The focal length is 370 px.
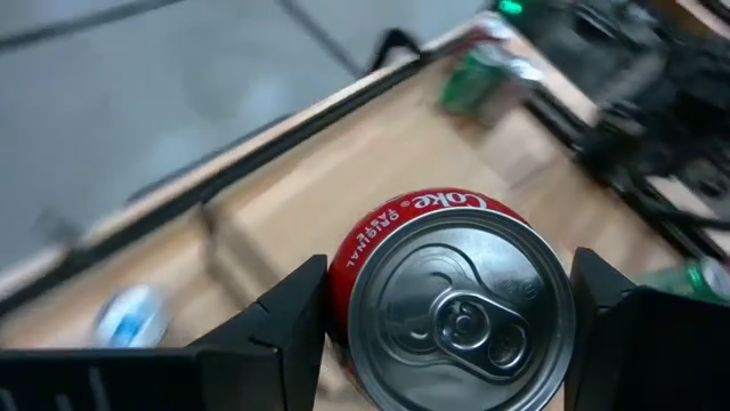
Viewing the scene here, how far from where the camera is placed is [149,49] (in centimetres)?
154.3

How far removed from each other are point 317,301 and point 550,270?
0.054 meters

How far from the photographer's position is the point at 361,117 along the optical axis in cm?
60.6

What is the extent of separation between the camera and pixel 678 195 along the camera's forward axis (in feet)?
2.502

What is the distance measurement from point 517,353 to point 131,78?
1.772 metres

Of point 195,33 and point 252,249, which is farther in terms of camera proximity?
point 195,33

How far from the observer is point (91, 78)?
1.404m

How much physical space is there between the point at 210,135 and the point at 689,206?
1.489 metres

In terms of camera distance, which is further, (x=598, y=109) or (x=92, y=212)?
(x=92, y=212)

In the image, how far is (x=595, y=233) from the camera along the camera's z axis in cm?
65.6

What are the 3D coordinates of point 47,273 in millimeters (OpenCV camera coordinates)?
(-327, 66, 373)

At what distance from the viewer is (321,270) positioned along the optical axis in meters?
0.090

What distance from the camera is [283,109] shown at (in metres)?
1.613

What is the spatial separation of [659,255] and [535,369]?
0.789m

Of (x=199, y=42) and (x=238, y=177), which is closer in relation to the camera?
(x=238, y=177)

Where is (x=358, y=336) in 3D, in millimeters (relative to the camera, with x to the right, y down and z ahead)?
(-2, 28, 82)

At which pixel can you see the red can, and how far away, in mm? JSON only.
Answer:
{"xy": [451, 299], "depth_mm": 83}

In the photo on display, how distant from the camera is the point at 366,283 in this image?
0.273ft
